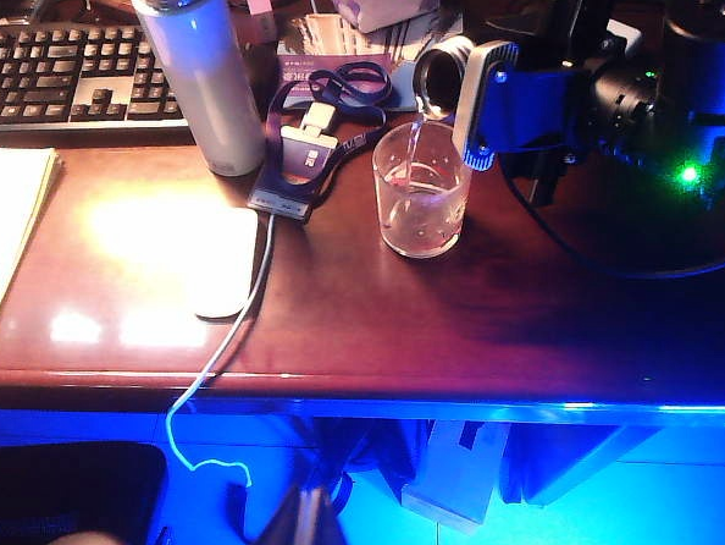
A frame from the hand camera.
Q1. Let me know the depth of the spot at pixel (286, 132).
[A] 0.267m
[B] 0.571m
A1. [B] 0.571m

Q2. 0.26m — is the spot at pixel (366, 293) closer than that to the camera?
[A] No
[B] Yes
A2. [A] No

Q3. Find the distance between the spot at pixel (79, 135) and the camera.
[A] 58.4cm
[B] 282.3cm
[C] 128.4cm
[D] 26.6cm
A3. [A] 58.4cm

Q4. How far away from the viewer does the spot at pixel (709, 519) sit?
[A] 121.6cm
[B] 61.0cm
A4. [A] 121.6cm

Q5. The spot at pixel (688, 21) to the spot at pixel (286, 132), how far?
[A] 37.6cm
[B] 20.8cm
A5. [A] 37.6cm

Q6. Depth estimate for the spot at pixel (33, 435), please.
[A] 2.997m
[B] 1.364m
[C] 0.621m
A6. [B] 1.364m

